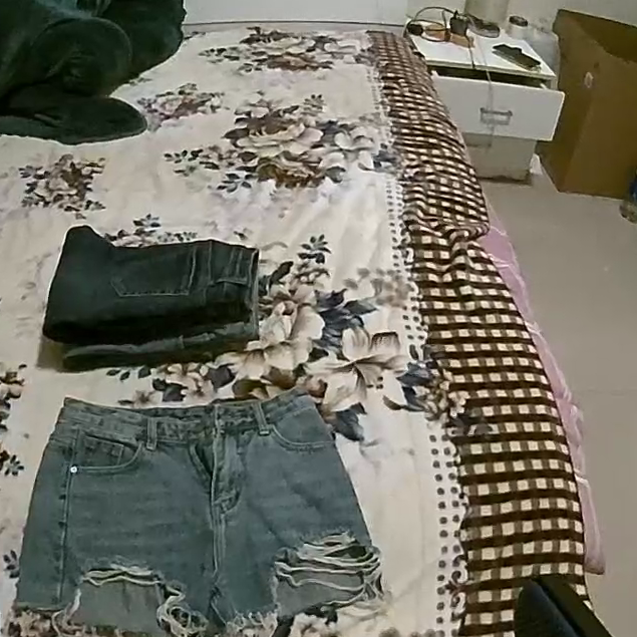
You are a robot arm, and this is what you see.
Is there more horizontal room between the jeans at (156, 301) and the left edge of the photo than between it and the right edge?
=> no
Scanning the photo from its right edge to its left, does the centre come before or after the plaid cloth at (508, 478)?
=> after
